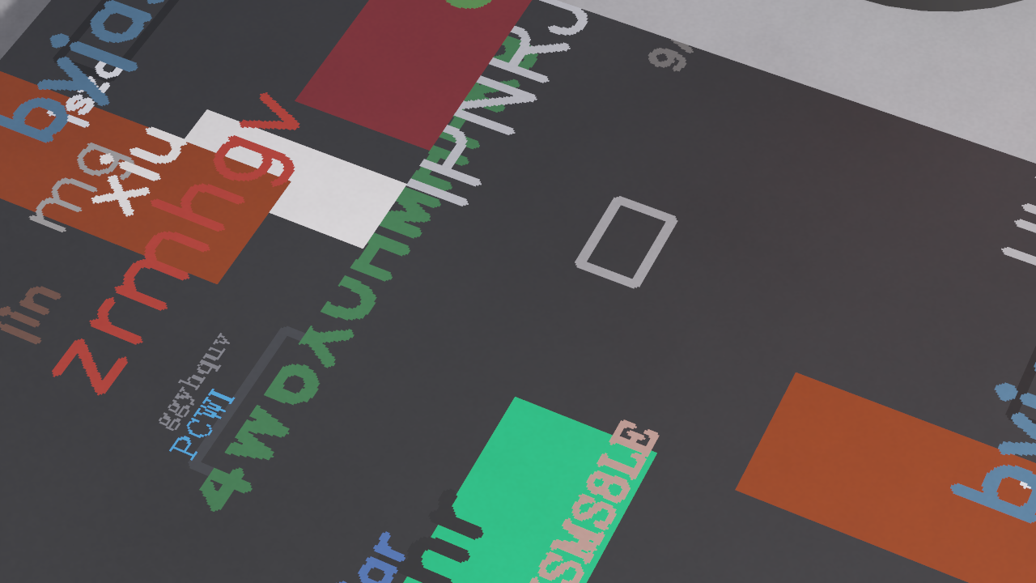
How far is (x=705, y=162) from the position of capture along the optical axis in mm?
393

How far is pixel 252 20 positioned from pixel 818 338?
11.9cm

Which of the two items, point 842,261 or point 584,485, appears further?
point 842,261

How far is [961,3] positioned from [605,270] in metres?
0.096

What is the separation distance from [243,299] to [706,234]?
0.077 meters

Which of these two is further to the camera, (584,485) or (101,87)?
(101,87)

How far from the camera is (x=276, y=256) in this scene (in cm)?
38.2

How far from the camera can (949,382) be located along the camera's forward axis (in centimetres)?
36.4

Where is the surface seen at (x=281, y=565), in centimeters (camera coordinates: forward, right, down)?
(34.6, -3.5, 4.1)

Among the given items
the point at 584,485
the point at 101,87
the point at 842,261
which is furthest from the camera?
the point at 101,87

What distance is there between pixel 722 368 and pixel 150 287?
0.307 feet

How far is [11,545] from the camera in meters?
0.349

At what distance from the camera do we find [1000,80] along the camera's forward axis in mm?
417

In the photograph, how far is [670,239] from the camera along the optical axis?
0.383 meters

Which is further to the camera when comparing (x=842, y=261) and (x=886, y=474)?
(x=842, y=261)

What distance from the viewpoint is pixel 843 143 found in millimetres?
395

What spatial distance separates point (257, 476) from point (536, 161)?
0.250ft

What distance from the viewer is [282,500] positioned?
353 mm

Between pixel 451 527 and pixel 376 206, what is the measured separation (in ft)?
0.211

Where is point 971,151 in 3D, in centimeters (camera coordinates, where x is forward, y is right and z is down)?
(39.3, 7.7, -2.4)

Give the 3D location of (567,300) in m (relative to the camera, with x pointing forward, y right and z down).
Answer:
(0.375, 0.008, 0.002)

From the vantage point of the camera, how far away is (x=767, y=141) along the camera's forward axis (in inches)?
15.57

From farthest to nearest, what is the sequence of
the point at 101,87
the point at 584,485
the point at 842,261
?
the point at 101,87, the point at 842,261, the point at 584,485
